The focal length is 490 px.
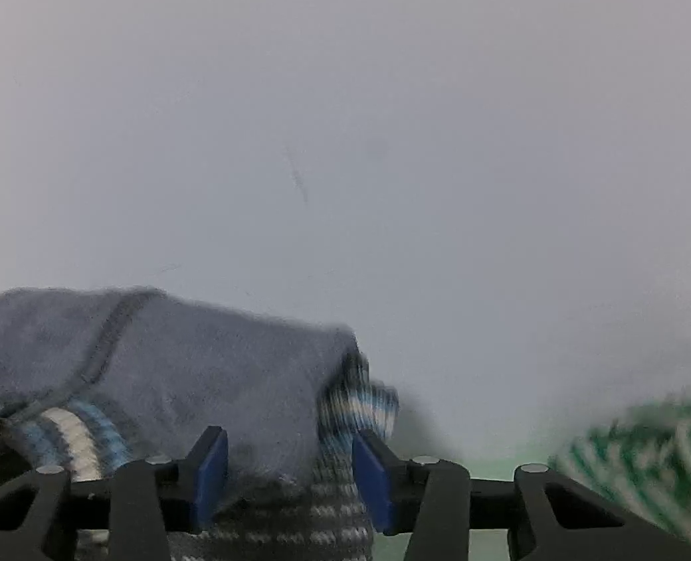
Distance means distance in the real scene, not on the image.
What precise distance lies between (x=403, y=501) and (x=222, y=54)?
0.308 metres

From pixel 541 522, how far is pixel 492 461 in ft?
1.166

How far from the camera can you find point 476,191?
12.75 inches

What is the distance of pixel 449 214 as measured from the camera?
0.331 metres

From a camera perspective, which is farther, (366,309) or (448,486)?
(366,309)

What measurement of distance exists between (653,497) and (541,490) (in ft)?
0.944

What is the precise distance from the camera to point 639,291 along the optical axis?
332 mm

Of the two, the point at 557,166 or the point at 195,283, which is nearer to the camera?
the point at 557,166

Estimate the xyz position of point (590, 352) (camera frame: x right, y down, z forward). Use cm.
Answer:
(19.4, 5.3, 35.3)

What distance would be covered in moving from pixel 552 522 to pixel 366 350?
0.305 metres

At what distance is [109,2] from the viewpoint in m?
0.294

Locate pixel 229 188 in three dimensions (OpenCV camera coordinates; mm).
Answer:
(-81, -66, 338)

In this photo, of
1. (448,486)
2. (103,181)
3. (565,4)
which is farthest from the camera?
(103,181)

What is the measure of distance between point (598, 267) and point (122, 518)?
34.9 cm

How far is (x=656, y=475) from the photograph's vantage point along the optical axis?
28.8 cm

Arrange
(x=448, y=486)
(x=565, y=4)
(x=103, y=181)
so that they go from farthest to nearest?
(x=103, y=181), (x=565, y=4), (x=448, y=486)

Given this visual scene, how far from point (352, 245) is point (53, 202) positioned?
0.246 metres

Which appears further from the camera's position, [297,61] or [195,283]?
[195,283]

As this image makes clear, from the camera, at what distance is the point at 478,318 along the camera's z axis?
13.92 inches

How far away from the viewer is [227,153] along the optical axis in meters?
0.330

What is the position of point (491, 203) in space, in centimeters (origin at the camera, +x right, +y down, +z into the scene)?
(10.0, -5.3, 32.6)

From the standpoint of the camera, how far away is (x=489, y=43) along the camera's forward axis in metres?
0.290

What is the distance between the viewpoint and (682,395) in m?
0.342
